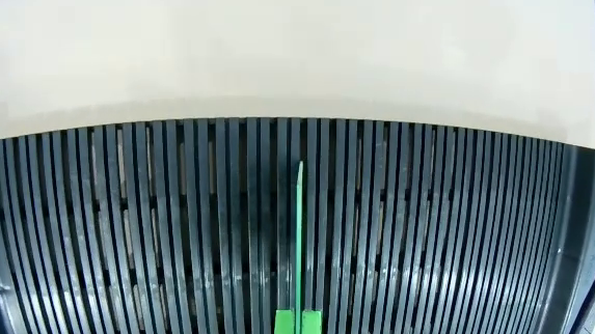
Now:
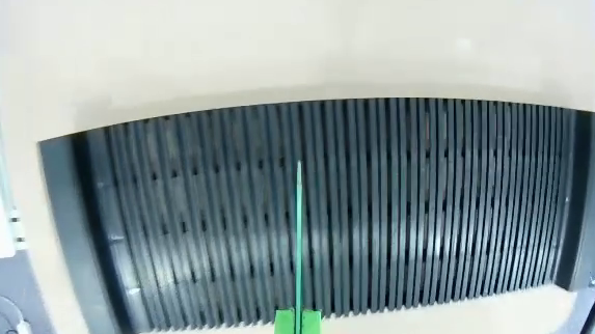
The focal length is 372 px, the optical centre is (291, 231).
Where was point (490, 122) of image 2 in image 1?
[486, 157]
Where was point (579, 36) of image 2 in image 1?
[580, 63]
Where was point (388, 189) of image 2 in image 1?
[355, 239]
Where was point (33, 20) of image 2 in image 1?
out of view
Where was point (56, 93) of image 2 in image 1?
out of view
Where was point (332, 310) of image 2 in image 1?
out of view
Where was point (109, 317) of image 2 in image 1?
out of view
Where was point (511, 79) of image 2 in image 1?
[507, 106]
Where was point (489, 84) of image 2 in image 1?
[483, 110]
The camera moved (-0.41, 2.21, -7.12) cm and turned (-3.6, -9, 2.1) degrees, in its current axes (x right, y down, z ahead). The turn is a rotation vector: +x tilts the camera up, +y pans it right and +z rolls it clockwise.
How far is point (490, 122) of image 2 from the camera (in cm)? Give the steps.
In image 1: (486, 157)
Lens distortion: too large to triangulate
Depth ≈ 26.3 cm
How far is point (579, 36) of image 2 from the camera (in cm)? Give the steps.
In image 1: (580, 63)
Lens distortion: too large to triangulate
Depth ≈ 25.3 cm
